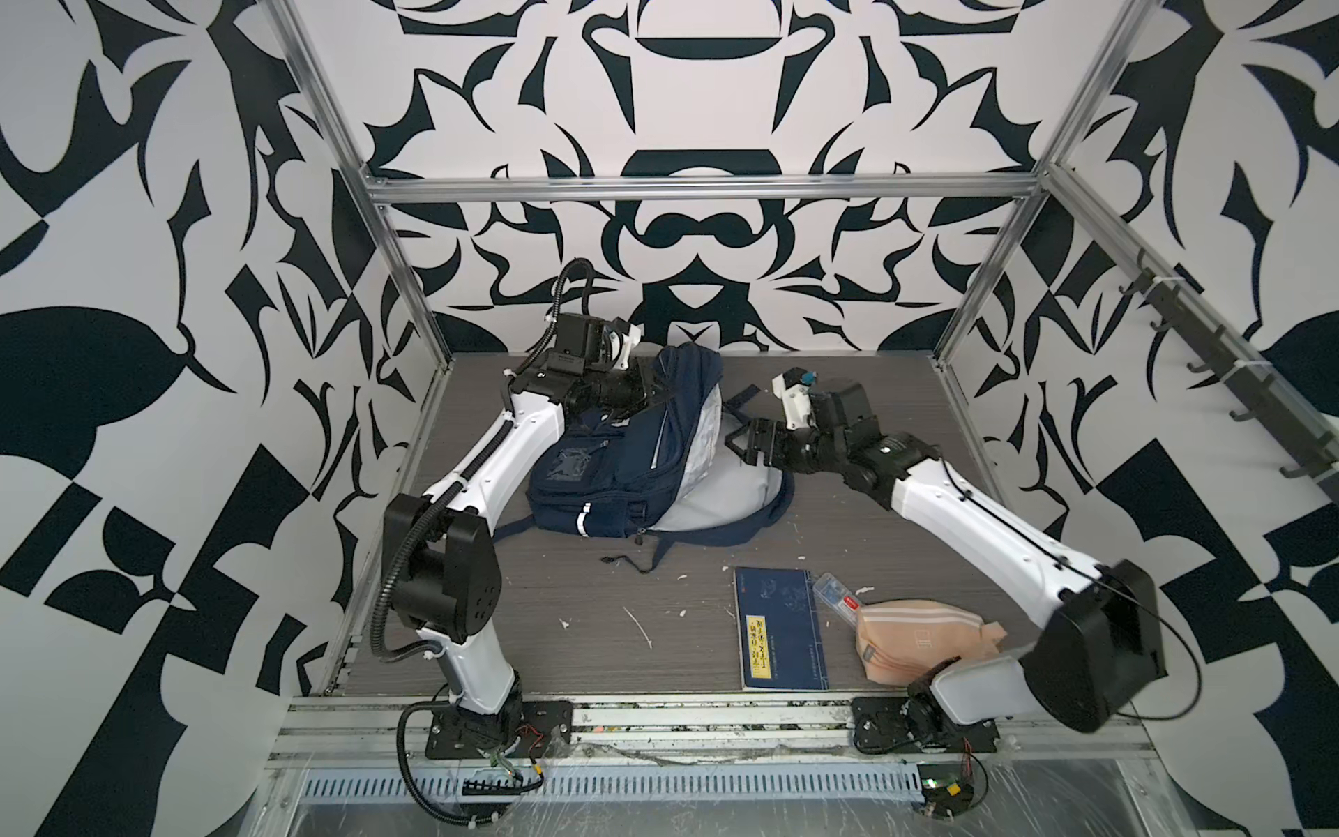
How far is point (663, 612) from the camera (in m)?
0.86
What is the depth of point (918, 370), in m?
1.25
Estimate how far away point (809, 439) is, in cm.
70.2
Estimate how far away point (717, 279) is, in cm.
113.1
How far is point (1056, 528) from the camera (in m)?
0.93
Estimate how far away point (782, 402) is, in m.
0.76
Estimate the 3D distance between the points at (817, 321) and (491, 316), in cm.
75.0
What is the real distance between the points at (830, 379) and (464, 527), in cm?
45.4
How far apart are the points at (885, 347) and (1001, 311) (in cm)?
25.3
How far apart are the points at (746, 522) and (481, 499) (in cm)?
51.7
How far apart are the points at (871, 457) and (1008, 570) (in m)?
0.17
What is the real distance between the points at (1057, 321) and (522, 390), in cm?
91.8
